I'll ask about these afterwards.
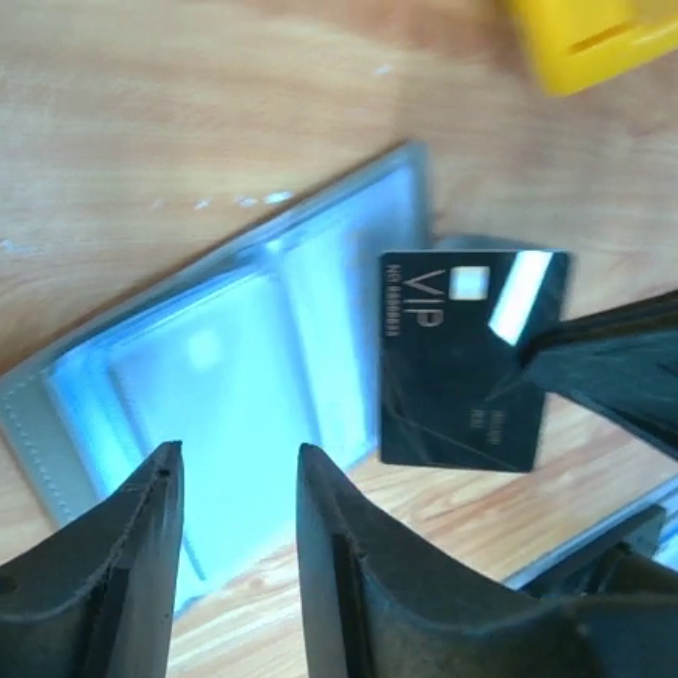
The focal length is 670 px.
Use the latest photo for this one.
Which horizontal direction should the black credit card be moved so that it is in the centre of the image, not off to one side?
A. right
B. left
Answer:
B
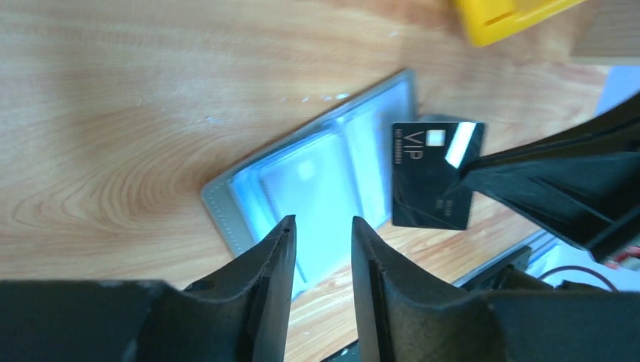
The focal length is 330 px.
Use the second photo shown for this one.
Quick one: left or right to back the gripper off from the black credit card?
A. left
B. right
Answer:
A
